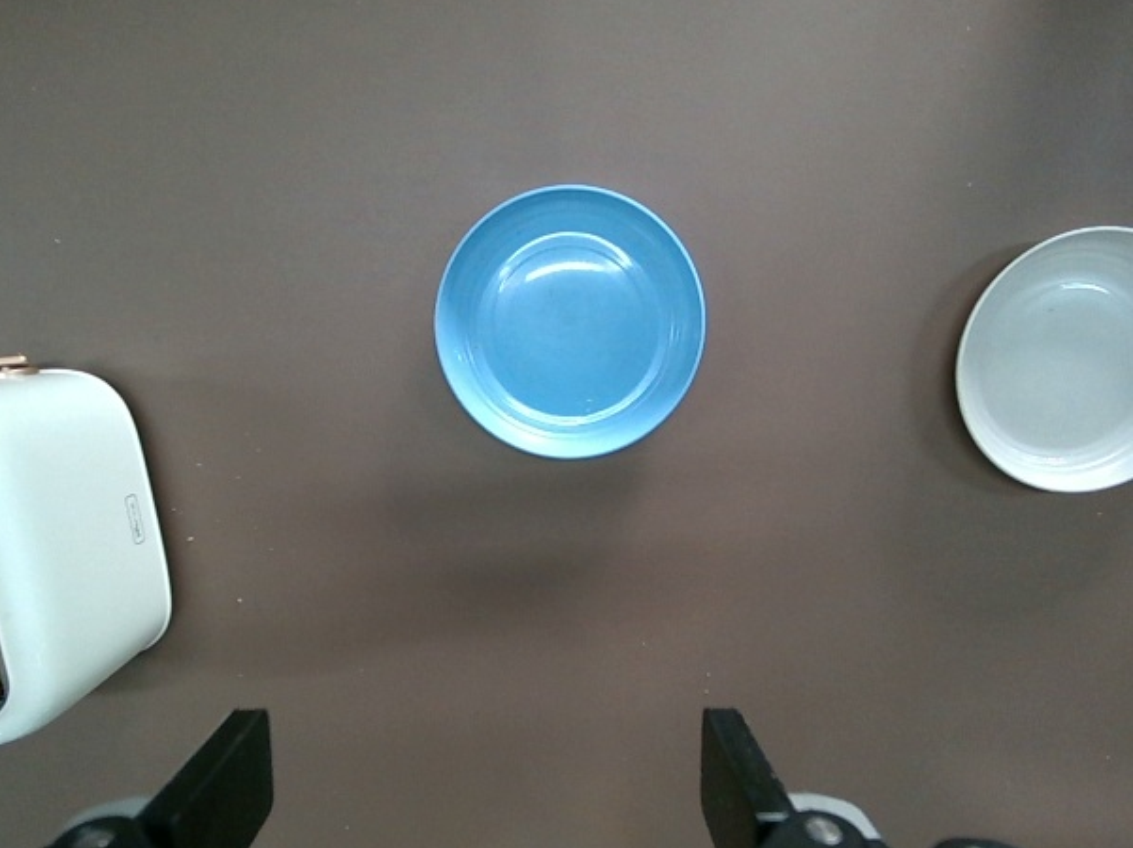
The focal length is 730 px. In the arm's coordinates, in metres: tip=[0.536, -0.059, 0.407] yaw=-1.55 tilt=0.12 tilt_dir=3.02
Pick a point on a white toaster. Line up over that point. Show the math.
White toaster: at (32, 449)
Going straight down, the gripper lands at: (531, 417)
Error right in the image ≈ -0.309 m
Error up in the image ≈ 0.005 m (measured parallel to the ground, though from here the point appears below the landing spot)
Image right, in the arm's axes = (cos(yaw), sin(yaw)) = (cos(-1.55), sin(-1.55)) = (0.021, -1.000)
Image up, in the arm's axes = (-sin(yaw), cos(yaw)) = (1.000, 0.021)
Move = error right · image right + error up · image up = -0.309 · (0.021, -1.000) + 0.005 · (1.000, 0.021) = (-0.001, 0.309) m
Target = tip + move = (0.536, -0.059) + (-0.001, 0.309) = (0.535, 0.250) m
Length of the move = √((-0.001)² + 0.309²) = 0.309 m
Lined up already (within 0.02 m)? 0.309 ≥ 0.02, so no
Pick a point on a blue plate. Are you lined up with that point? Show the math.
Blue plate: at (570, 325)
Going straight down, the gripper lands at: (531, 417)
Error right in the image ≈ 0.030 m
Error up in the image ≈ 0.069 m
Image right, in the arm's axes = (cos(yaw), sin(yaw)) = (cos(-1.55), sin(-1.55)) = (0.021, -1.000)
Image up, in the arm's axes = (-sin(yaw), cos(yaw)) = (1.000, 0.021)
Move = error right · image right + error up · image up = 0.030 · (0.021, -1.000) + 0.069 · (1.000, 0.021) = (0.070, -0.029) m
Target = tip + move = (0.536, -0.059) + (0.070, -0.029) = (0.606, -0.088) m
Length of the move = √(0.070² + (-0.029)²) = 0.076 m
Lined up (within 0.02 m)? 0.076 ≥ 0.02, so no
